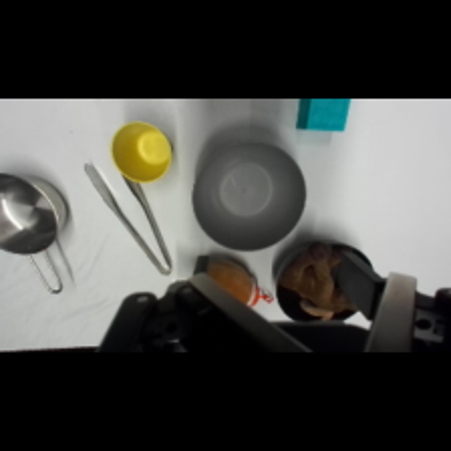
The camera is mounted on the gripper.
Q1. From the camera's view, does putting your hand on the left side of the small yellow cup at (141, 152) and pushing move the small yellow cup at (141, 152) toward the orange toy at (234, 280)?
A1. yes

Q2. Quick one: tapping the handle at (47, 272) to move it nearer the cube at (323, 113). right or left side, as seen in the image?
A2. left

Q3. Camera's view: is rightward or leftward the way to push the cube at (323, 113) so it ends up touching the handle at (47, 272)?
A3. leftward

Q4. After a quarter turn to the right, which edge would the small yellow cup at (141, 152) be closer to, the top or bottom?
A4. top

